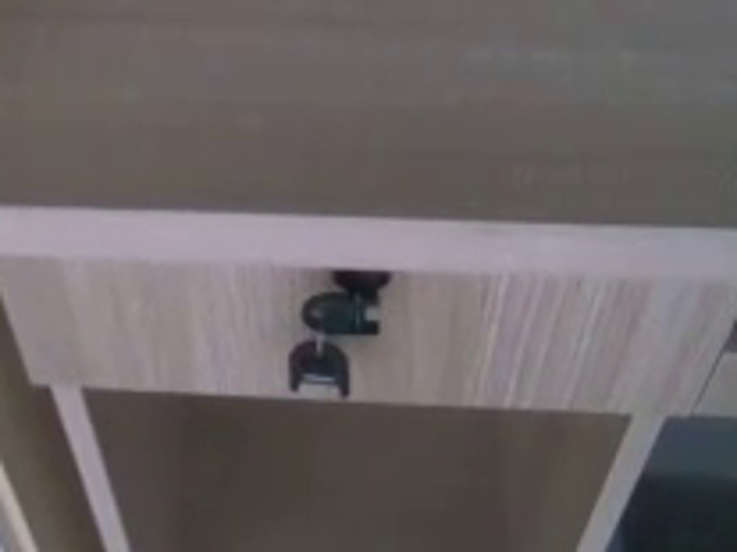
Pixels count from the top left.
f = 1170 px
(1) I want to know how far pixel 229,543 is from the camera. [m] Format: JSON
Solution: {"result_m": 0.906}
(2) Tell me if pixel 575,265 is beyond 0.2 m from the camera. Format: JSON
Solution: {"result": true}
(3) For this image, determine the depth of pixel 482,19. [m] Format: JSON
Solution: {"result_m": 0.453}
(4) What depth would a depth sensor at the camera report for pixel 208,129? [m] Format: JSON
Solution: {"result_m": 0.411}
